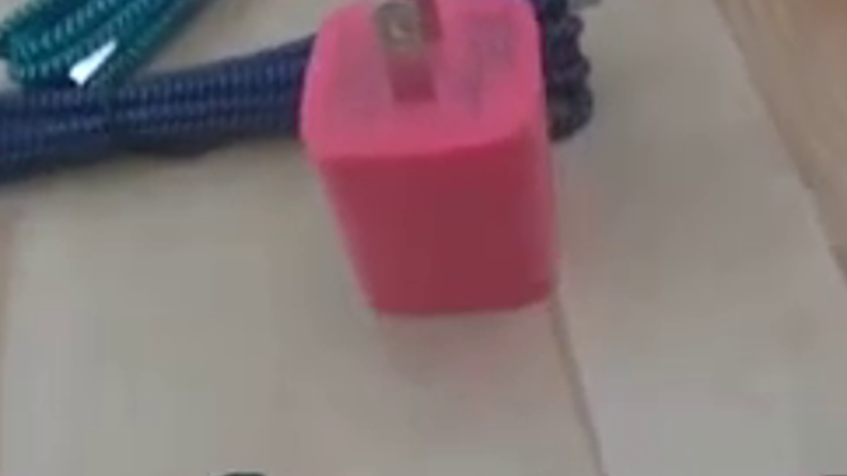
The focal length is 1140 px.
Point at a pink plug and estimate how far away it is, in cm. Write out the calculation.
Location: (421, 92)
Edges: (302, 138), (547, 122)
Span in pixels = √((547 - 302)² + (138 - 122)²) = 246 px
True span ≈ 3.5 cm
Distance = focal length × true span / span in pixels = 1140 × 3.5 / 246 = 16.2 cm
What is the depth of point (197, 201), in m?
0.21
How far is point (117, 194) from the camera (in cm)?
21.6
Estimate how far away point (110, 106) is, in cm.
21.4
